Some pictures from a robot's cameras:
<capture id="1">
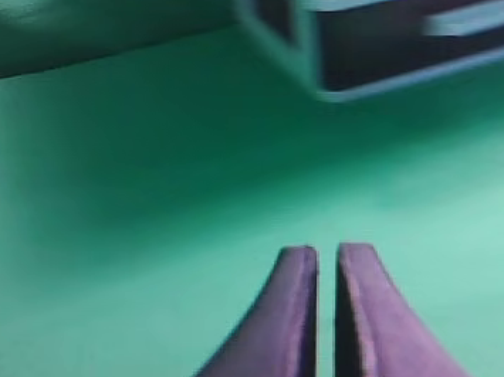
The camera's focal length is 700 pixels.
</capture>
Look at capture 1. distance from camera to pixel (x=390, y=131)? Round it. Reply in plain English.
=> About 61cm.
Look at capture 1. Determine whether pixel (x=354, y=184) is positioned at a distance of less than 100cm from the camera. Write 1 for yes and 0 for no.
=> 1
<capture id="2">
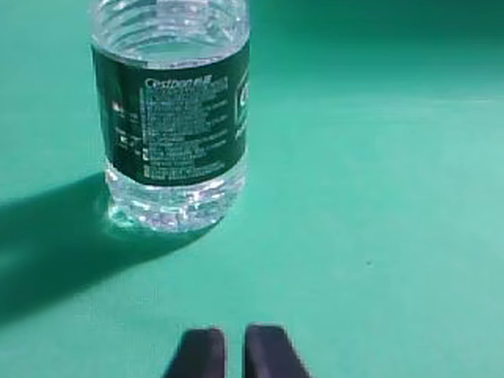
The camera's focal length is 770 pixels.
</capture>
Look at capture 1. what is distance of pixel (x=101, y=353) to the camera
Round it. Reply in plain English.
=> That's 43cm.
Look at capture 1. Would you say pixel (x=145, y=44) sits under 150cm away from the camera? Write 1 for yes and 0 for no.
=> 1
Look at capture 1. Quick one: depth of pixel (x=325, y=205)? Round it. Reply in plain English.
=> About 53cm.
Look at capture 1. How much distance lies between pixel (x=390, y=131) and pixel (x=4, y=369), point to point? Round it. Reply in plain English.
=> I'd say 35cm.
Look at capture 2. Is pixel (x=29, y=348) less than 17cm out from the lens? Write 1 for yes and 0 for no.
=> 0
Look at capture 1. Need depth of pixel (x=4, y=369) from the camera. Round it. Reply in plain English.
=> Approximately 43cm.
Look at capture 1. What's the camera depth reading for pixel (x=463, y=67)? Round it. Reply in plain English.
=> About 69cm from the camera.
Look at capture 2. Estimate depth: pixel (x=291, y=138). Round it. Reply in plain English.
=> The depth is 38cm.
